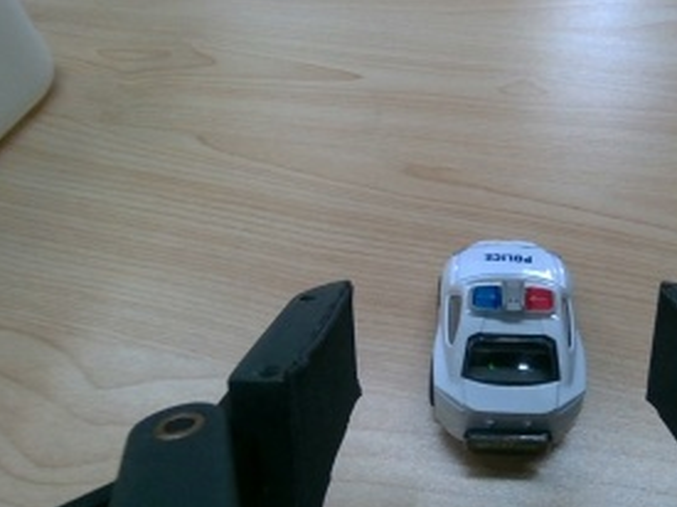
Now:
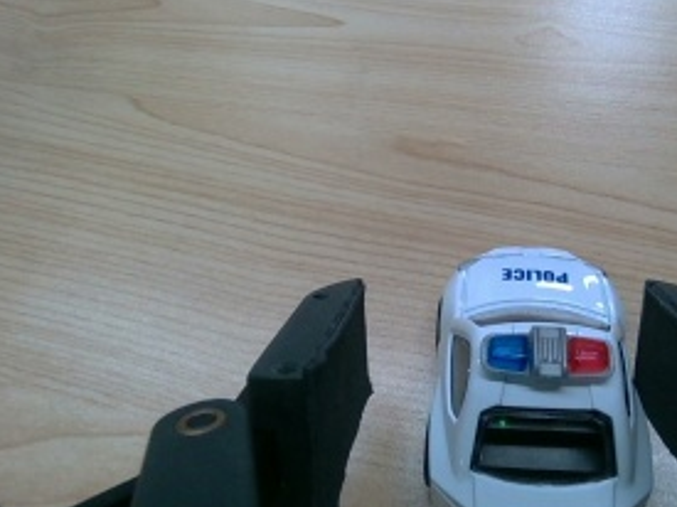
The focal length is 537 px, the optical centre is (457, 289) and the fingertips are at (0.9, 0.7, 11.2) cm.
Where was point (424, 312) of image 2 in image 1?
[426, 290]
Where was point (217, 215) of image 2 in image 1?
[269, 222]
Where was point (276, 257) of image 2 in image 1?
[315, 252]
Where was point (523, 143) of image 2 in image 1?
[502, 168]
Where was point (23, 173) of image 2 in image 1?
[117, 192]
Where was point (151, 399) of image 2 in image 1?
[224, 353]
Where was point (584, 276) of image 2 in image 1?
[544, 259]
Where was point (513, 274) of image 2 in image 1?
[492, 257]
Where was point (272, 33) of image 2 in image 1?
[305, 84]
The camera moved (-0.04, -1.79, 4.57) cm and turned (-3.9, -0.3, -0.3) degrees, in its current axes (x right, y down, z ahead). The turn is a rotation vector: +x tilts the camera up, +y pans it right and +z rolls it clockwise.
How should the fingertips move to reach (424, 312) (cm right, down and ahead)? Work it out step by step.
Same point in image 1: (426, 290)
Lens distortion: small
Corrected for the turn = (426, 290) rotated by (3.9, 0.3, 0.3) degrees = (429, 253)
Disparity in y = 253 − 312 = -59 px
Pixels from centre = 253 − 289 = -36 px
Depth = (focal length × move down − pixels from centre × move ahead) ÷ disparity = (537 × (-1.79) − (-36) × 4.57) ÷ (-59) = (-961.23 − (-164.52)) ÷ (-59) = -796.71 ÷ (-59) = 13.5 cm
Right of the camera = (x − centre x) × depth ÷ focal length = (424 − 457) × 13.5 ÷ 537 = -0.8 cm
Down from the camera = (y − centre y) × depth ÷ focal length = (312 − 289) × 13.5 ÷ 537 = 0.6 cm
Offset = (right, down, depth) − fingertips = (-0.8, 0.6, 13.5) − (0.9, 0.7, 11.2) = (-1.7, -0.1, 2.3) cm
Would closing now pinch that exact spot? no
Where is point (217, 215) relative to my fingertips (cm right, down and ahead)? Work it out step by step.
Same point in image 1: (269, 222)
Lens distortion: small
Corrected for the turn = (269, 222) rotated by (3.9, 0.3, 0.3) degrees = (271, 184)
Disparity in x = 271 − 217 = 54 px
Pixels from centre = 271 − 457 = -186 px
Depth = (focal length × move right − pixels from centre × move ahead) ÷ disparity = (537 × (-0.04) − (-186) × 4.57) ÷ 54 = (-21.48 − (-850.02)) ÷ 54 = 828.54 ÷ 54 = 15.3 cm
Right of the camera = (x − centre x) × depth ÷ focal length = (217 − 457) × 15.3 ÷ 537 = -6.8 cm
Down from the camera = (y − centre y) × depth ÷ focal length = (215 − 289) × 15.3 ÷ 537 = -2.1 cm
Offset = (right, down, depth) − fingertips = (-6.8, -2.1, 15.3) − (0.9, 0.7, 11.2) = (-7.7, -2.8, 4.1) cm
Would closing now pinch that exact spot? no
